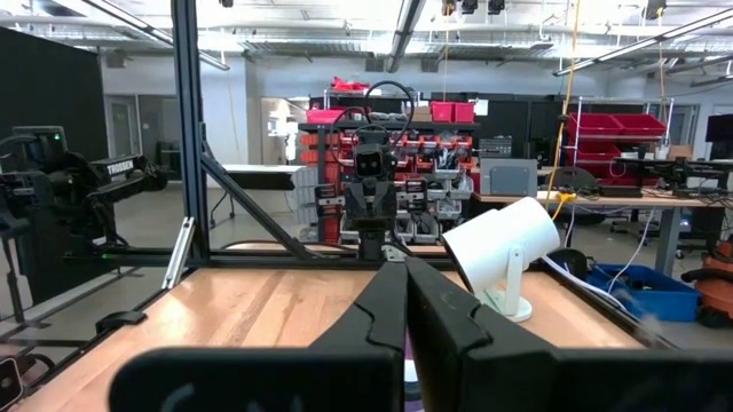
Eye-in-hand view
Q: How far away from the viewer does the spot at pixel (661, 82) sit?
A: I'd estimate 494.7 centimetres.
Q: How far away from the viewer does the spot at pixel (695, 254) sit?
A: I'd estimate 333.1 centimetres.
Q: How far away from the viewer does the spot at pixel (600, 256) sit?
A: I'd estimate 316.4 centimetres.
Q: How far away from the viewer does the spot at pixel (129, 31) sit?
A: I'd estimate 469.7 centimetres.
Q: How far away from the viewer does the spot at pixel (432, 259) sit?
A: I'd estimate 78.6 centimetres.
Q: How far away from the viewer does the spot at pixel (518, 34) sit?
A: I'd estimate 471.6 centimetres.
